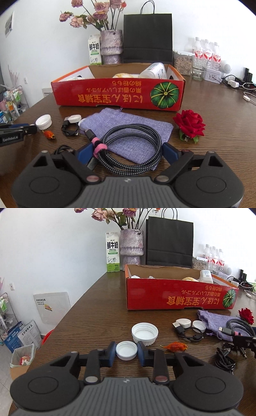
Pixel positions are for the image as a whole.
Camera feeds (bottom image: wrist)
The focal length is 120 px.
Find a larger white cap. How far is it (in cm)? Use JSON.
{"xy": [145, 333], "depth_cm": 18.1}
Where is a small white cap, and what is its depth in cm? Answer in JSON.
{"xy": [126, 351], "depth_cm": 14.9}
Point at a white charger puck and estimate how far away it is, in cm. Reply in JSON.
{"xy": [184, 323], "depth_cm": 20.0}
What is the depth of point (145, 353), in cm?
10.6
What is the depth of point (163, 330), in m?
0.21
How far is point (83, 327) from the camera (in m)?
0.22
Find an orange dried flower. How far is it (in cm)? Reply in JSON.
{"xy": [174, 346], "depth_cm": 15.9}
